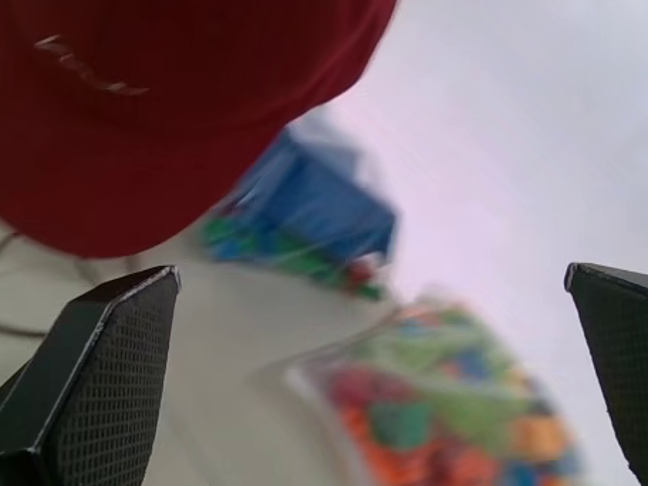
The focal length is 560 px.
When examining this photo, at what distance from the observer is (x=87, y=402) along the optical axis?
0.063 metres

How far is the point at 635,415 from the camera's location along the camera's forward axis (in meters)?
0.084

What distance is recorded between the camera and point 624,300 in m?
0.088

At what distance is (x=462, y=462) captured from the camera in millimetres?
422

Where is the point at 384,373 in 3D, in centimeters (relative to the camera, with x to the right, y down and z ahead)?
(4.8, 10.2, 44.3)

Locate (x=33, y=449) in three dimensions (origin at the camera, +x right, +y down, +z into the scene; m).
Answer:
(-0.029, 0.021, 0.055)

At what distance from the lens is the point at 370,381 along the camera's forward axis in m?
0.438

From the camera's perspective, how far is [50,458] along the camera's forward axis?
0.186 feet

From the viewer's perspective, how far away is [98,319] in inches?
2.83

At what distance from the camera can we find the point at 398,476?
0.400 m

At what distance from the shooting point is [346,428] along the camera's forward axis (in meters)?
0.418
